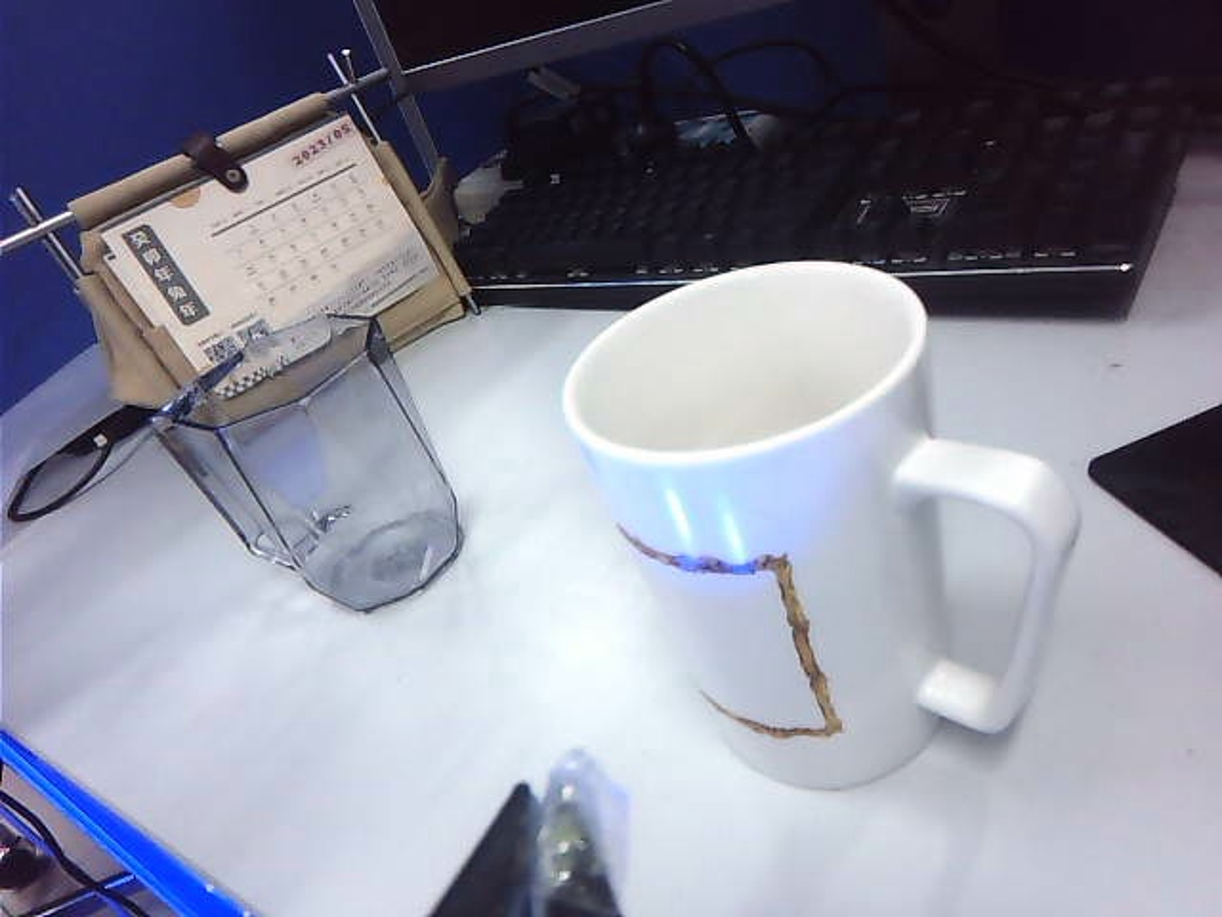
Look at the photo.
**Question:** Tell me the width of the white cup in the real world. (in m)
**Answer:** 0.079 m.

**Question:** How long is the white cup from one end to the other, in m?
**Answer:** 0.124 m.

